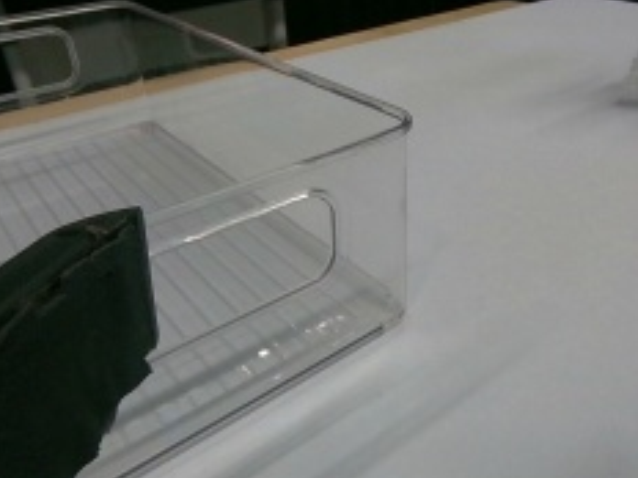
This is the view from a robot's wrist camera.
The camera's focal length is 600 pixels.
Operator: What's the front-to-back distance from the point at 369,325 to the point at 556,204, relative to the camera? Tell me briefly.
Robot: It's 7.1 cm farther away.
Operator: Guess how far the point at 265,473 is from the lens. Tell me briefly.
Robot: It's roughly 17.2 cm from the lens.
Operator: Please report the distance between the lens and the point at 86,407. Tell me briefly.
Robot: 7.6 cm, roughly.
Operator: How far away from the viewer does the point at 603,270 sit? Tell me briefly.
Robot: 23.4 cm from the camera.
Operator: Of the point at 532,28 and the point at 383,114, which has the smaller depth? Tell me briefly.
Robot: Pretty sure it's the point at 383,114.
